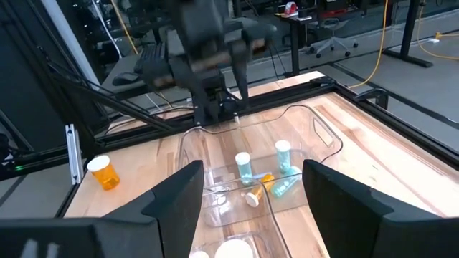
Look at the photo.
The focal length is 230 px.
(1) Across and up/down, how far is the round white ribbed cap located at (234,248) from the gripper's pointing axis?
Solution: left 1.0 cm, down 17.6 cm
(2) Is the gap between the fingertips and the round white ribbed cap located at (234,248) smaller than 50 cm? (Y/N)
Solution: Y
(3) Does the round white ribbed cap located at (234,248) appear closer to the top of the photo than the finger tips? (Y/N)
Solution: N
